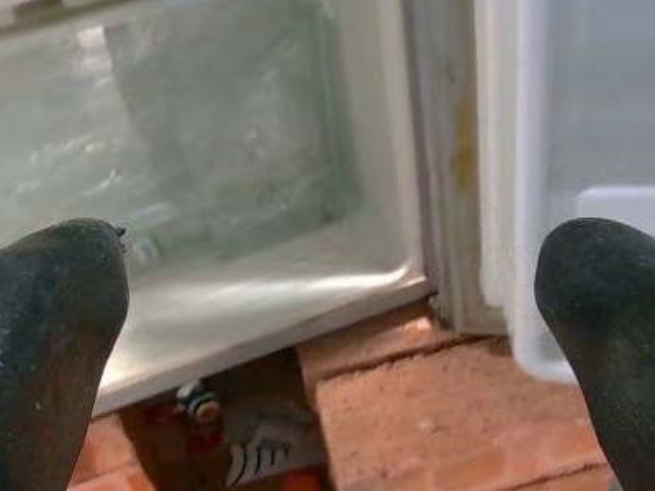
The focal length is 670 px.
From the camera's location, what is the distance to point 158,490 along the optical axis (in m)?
0.59

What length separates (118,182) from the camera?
497 mm

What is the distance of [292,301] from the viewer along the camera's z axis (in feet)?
1.69

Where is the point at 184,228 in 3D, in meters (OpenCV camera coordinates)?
(-0.116, -0.014, 0.538)

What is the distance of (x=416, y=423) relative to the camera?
478 mm

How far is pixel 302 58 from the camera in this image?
1.586 ft

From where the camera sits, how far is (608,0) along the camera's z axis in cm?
26.2

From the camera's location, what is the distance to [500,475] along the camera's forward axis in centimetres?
48.3

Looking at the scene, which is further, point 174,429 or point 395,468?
point 174,429

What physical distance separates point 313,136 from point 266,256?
10.7cm

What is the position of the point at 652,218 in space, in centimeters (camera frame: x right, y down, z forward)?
(14.6, -1.2, 30.9)

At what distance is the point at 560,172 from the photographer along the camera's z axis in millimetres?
308

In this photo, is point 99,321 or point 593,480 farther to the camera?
point 593,480

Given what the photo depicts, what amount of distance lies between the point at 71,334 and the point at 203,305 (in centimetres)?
45.5

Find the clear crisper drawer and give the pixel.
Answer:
[99,151]

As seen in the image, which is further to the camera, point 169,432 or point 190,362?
point 169,432

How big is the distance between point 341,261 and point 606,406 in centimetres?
44.9
